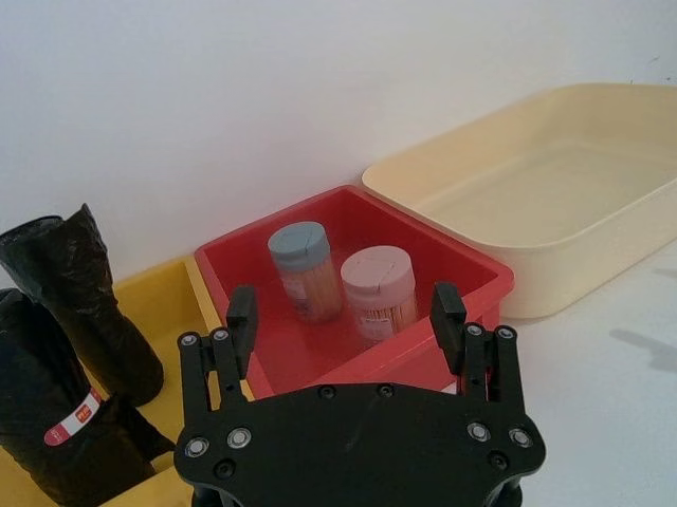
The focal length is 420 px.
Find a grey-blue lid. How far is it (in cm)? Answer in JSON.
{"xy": [299, 247], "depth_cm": 33.9}
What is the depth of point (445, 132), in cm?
50.3
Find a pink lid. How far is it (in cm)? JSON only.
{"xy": [377, 275], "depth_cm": 28.2}
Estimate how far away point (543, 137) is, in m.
0.569
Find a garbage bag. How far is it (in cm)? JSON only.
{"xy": [55, 258], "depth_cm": 27.1}
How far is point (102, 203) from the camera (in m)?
0.372
